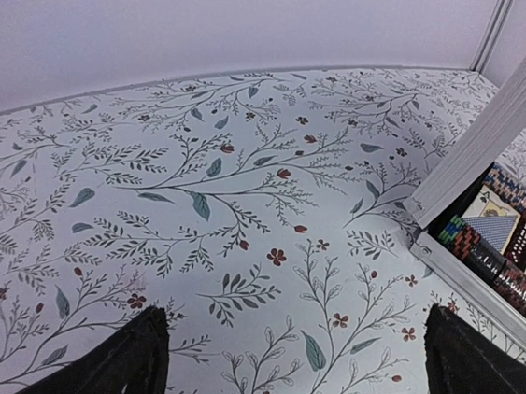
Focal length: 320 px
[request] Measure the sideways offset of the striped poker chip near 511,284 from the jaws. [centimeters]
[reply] 20.0 centimeters right
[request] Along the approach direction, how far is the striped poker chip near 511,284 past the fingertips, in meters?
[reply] 0.106 meters
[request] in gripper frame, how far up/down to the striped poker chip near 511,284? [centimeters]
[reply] 11.3 centimeters down
